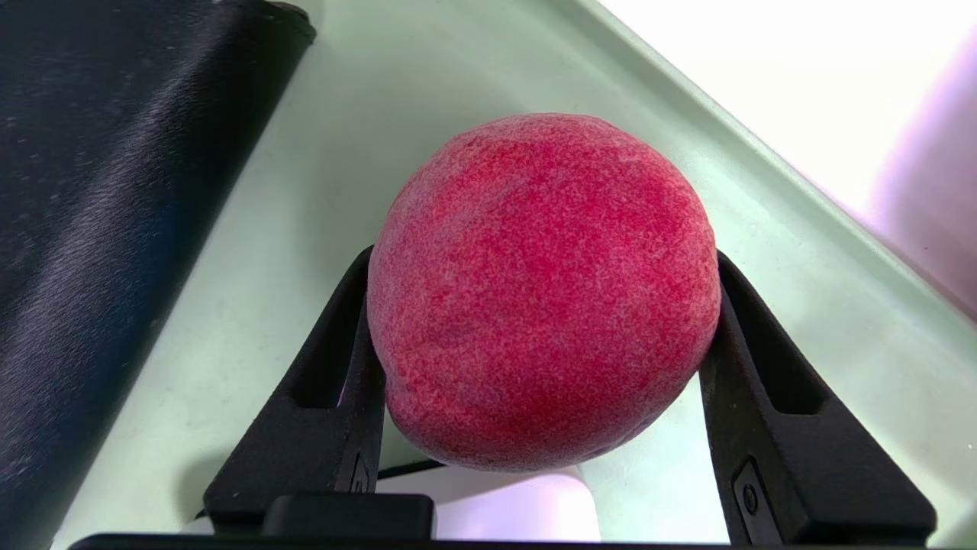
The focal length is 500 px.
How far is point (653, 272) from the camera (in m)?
0.081
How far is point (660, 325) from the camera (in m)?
0.081
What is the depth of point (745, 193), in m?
0.147
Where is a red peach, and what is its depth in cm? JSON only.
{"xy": [541, 289], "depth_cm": 7.9}
